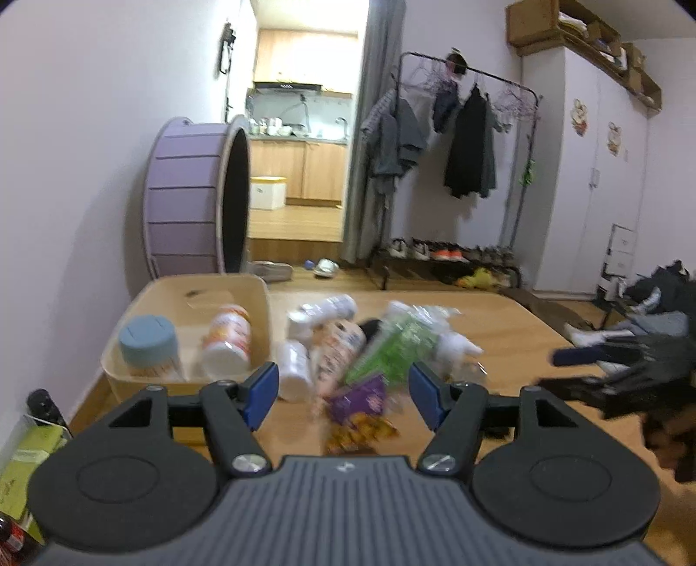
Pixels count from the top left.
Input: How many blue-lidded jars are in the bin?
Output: There is one blue-lidded jar in the bin.
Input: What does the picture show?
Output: A robot gripper faces a wooden table with a cream bin, bottles and snack packets, with a clothes rack, a white wardrobe and a kitchen behind.
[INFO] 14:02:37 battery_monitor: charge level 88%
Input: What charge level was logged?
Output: The logged charge level was 88%.
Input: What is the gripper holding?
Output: The gripper isn't holding anything.
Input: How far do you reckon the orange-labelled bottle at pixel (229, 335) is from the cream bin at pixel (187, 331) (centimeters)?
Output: 11 centimetres
